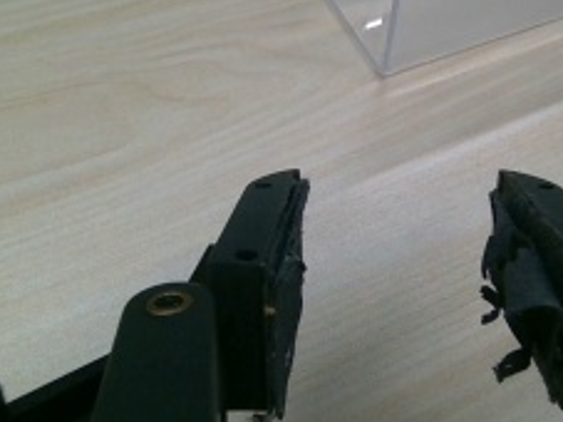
Question: How far back from the lens is pixel (63, 112) in centimeters? Number only.
Answer: 17.7

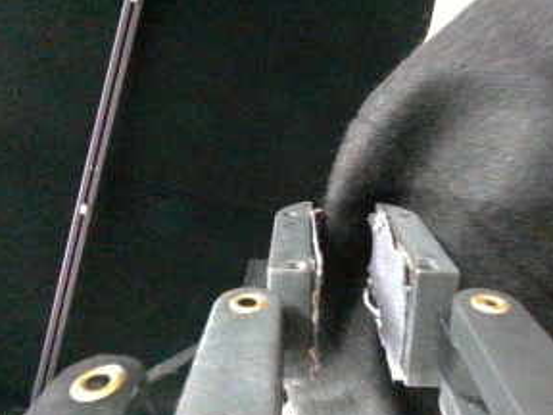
Question: How far back from the lens is pixel (371, 18) in centimeters? Number only.
Answer: 121.1

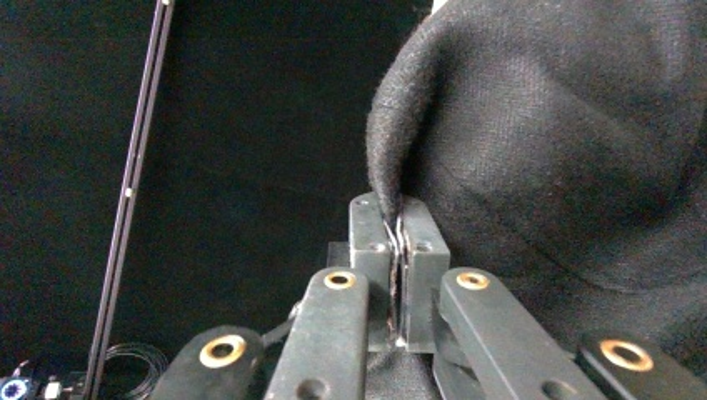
Question: How far back from the lens is pixel (159, 340) in centimeters? Number only.
Answer: 129.5

